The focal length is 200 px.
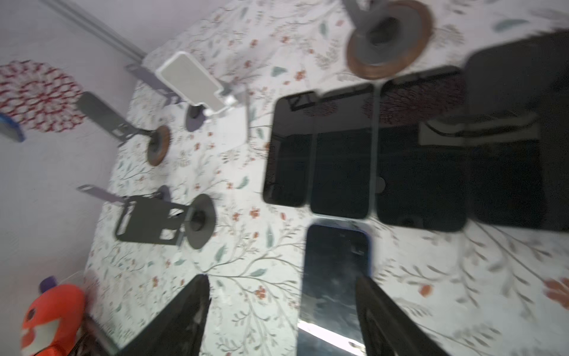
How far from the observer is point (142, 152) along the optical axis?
0.515 m

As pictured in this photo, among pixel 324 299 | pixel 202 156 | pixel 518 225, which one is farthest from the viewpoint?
pixel 202 156

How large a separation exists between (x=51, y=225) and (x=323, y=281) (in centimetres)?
75.2

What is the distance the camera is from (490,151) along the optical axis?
0.536 ft

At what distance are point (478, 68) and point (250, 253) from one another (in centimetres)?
30.8

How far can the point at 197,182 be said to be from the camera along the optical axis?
0.370 metres

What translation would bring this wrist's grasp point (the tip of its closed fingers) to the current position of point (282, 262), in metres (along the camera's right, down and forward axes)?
(0.001, 0.054, 0.153)

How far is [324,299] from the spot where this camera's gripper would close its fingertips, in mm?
141

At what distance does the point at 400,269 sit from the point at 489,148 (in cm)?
12.2

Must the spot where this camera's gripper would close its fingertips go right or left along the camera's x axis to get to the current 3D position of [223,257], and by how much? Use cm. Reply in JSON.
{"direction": "left", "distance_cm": 8.8}

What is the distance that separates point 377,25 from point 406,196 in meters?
0.187

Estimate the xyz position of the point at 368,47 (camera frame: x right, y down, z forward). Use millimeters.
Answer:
(102, -140, 237)

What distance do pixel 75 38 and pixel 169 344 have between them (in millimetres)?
879

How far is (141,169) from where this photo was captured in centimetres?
49.8

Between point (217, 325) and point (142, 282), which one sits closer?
point (217, 325)

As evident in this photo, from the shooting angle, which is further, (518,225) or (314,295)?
(314,295)

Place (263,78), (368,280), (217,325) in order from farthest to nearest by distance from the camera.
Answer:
(263,78) > (217,325) > (368,280)

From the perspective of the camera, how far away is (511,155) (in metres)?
0.156

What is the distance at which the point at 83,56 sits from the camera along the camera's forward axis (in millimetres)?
596

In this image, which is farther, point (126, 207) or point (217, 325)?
point (217, 325)

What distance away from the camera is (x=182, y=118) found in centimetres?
44.8

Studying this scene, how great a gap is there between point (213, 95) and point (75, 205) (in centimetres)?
60.4

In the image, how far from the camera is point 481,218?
15.8 centimetres

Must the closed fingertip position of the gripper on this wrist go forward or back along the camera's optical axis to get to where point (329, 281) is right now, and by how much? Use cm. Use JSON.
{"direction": "forward", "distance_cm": 11.3}

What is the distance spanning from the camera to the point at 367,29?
0.188m

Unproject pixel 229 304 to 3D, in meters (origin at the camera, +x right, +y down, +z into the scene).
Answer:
(-0.073, 0.170, 0.274)

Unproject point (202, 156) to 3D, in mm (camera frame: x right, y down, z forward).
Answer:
(-154, -29, 379)
